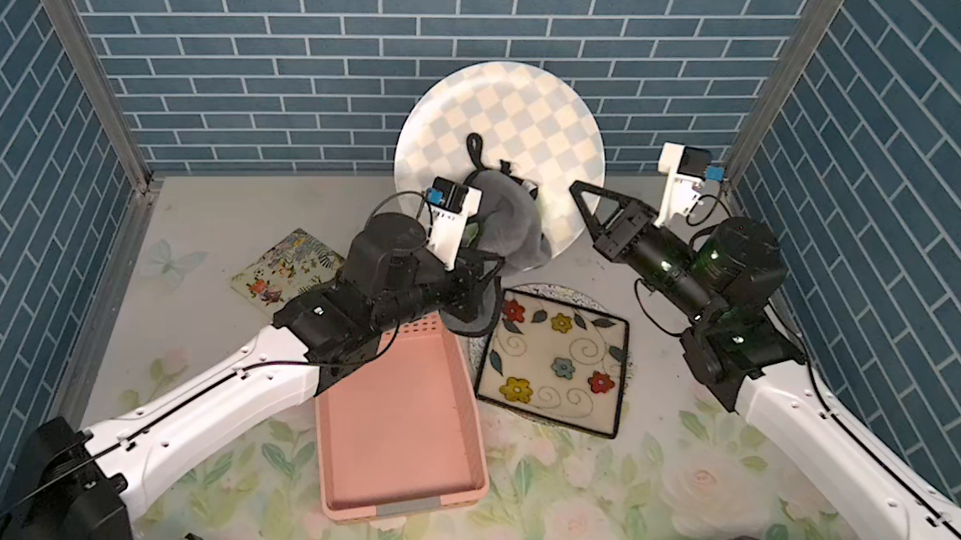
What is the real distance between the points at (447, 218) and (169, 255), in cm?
66.1
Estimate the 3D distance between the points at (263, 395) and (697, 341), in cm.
40.9
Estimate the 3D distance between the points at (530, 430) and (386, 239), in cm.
48.7
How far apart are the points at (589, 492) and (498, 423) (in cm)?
15.2
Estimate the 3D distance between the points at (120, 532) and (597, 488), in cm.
64.8
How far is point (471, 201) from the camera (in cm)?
65.3
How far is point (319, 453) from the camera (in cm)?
79.7
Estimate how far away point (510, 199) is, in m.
0.682
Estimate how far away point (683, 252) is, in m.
0.635
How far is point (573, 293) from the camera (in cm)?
104.3
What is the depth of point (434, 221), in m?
0.641
